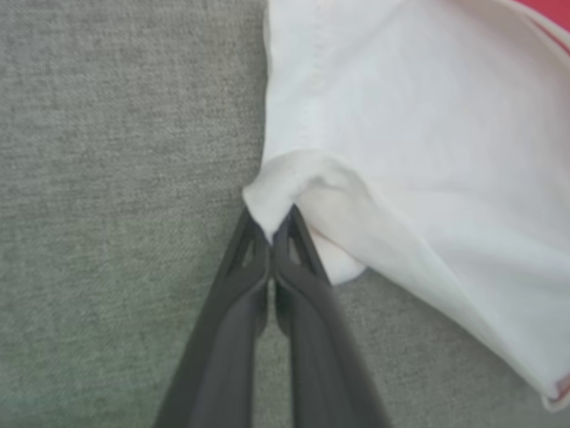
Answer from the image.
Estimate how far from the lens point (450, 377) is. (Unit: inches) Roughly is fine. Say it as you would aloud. Five inches.
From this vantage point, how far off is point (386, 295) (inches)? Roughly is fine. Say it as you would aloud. Five inches.
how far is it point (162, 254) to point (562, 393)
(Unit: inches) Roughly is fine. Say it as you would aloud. Five inches.
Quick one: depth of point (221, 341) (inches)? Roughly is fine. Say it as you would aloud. Three inches.
